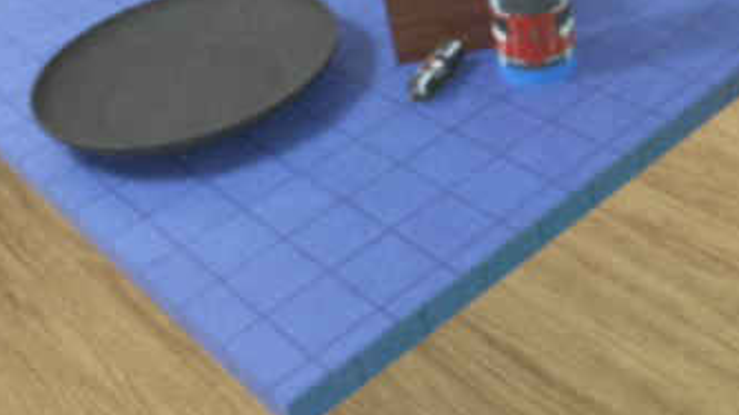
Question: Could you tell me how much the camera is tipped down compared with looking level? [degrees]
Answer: 38 deg

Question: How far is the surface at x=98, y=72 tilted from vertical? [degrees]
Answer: 66 deg

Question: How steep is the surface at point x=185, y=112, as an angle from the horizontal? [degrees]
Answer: 0 deg

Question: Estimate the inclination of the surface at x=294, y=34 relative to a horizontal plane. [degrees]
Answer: 24 deg

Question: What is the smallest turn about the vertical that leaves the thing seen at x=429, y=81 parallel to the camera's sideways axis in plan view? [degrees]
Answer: 58 deg

